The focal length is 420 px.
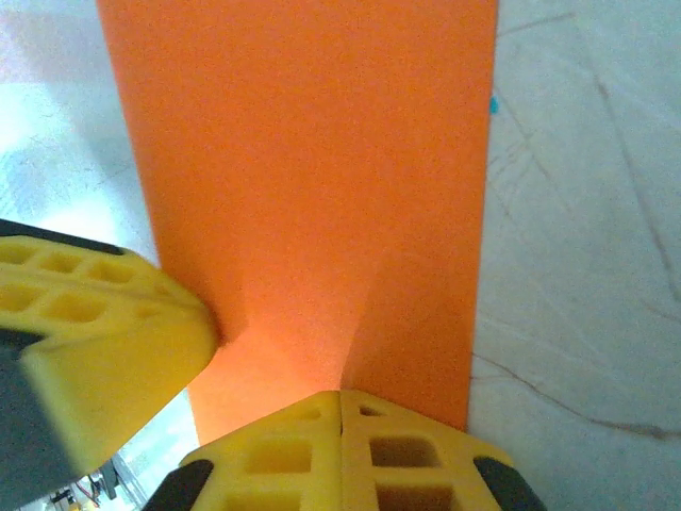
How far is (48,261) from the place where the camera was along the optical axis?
0.107m

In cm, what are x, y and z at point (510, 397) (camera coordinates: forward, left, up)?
(6.4, -2.7, -2.2)

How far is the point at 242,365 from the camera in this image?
120 millimetres

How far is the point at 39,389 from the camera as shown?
80 mm

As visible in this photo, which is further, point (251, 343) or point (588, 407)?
point (251, 343)

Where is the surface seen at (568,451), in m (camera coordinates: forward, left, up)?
(0.060, -0.034, -0.028)

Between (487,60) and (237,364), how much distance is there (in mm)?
101

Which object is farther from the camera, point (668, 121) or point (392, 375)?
point (392, 375)

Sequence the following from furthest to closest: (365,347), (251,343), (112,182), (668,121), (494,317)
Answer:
(112,182) > (251,343) > (365,347) > (494,317) > (668,121)

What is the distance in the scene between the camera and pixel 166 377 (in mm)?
100

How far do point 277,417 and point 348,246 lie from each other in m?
0.035

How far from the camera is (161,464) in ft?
0.783

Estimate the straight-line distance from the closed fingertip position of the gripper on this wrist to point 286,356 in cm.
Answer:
2.0

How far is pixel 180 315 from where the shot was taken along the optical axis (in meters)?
0.102

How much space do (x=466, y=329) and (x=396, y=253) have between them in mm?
16

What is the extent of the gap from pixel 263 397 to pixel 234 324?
0.022m

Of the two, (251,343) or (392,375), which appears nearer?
(392,375)

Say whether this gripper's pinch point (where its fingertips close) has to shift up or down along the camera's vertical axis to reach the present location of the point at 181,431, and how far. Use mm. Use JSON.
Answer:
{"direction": "down", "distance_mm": 45}

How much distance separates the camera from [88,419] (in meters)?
0.087

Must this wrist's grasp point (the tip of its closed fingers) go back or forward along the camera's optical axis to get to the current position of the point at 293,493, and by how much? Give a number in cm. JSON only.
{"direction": "back", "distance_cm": 3.5}

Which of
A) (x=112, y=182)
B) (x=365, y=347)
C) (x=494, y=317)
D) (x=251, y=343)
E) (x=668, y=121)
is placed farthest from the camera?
(x=112, y=182)

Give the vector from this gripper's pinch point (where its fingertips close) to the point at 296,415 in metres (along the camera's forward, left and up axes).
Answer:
(-0.014, 0.009, 0.005)

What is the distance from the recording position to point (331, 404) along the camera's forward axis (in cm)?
8.3

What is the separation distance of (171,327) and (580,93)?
0.092 meters

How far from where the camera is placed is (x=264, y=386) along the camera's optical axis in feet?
0.376

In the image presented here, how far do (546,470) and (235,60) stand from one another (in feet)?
0.296

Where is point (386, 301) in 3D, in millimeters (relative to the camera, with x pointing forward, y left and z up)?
(74, -9, -8)
